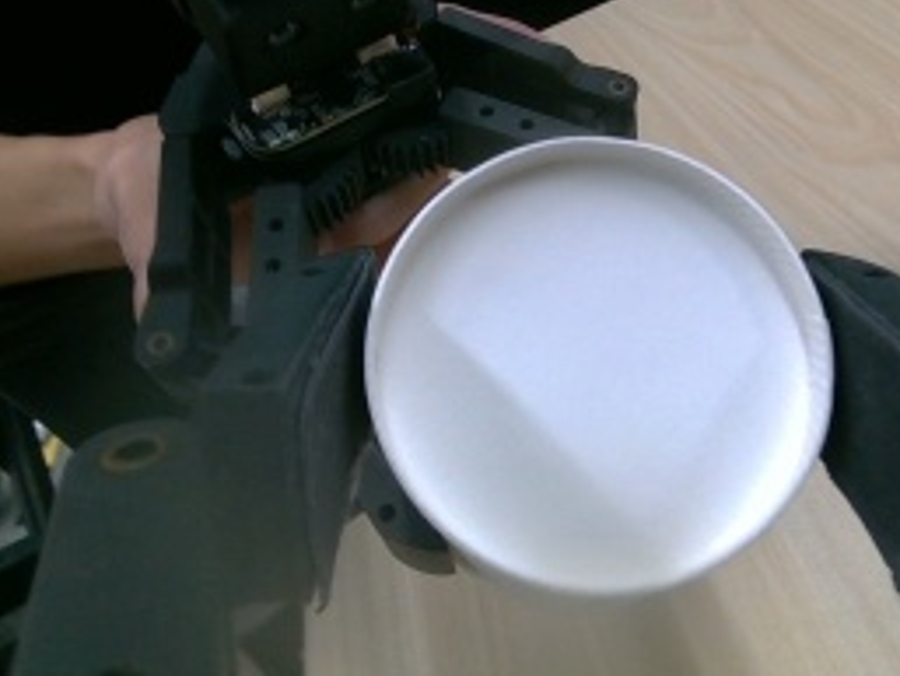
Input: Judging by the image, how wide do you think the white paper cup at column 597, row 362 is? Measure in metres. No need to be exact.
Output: 0.05 metres.
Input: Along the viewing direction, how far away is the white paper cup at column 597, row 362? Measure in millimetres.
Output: 85 millimetres.
